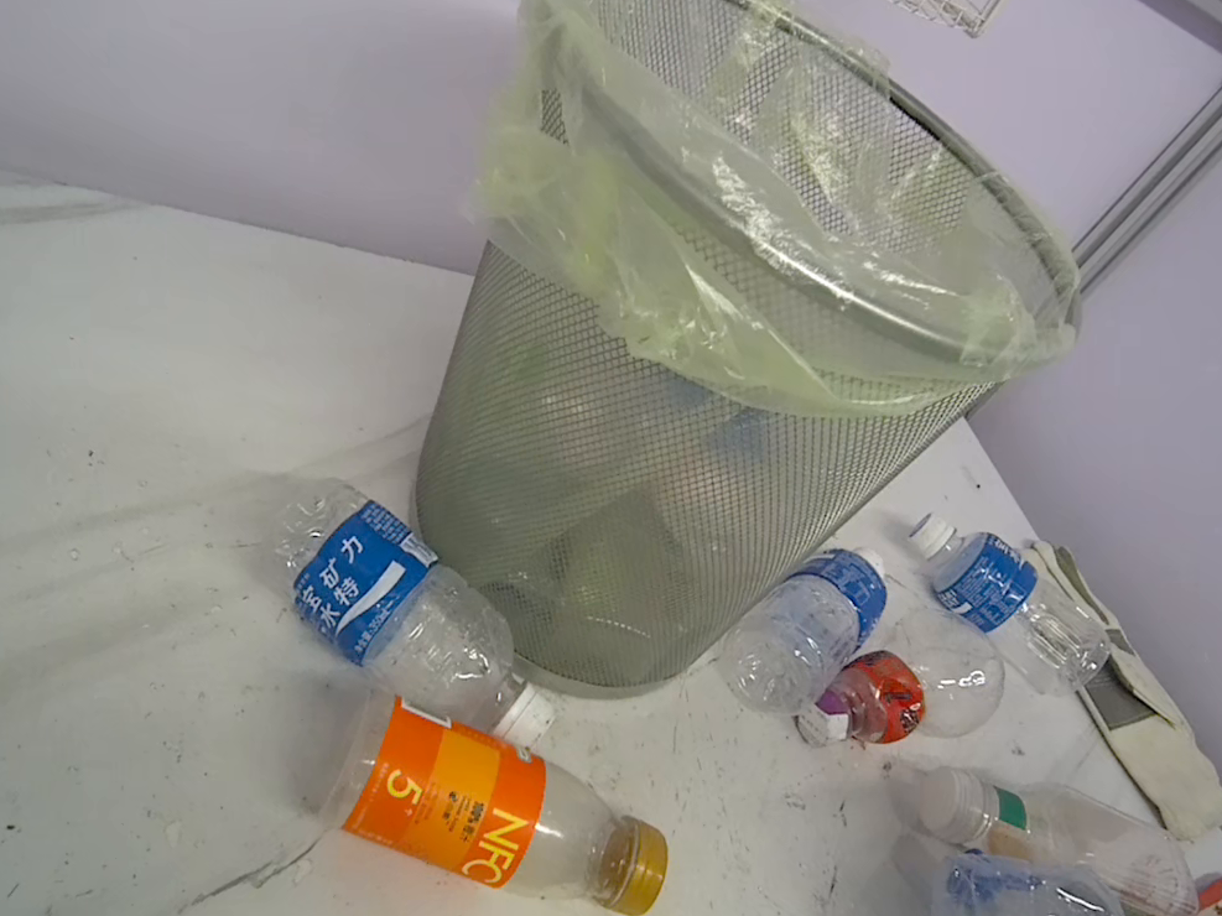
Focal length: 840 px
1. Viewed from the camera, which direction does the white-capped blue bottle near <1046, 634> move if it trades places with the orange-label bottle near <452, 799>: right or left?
left
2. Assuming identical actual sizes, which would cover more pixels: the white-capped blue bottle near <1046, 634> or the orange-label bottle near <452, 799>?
the orange-label bottle
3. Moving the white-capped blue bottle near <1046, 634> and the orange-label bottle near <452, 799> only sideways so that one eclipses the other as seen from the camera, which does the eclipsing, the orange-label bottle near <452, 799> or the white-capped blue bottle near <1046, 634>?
the orange-label bottle
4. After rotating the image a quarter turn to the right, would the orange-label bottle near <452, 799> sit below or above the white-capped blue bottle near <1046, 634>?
above
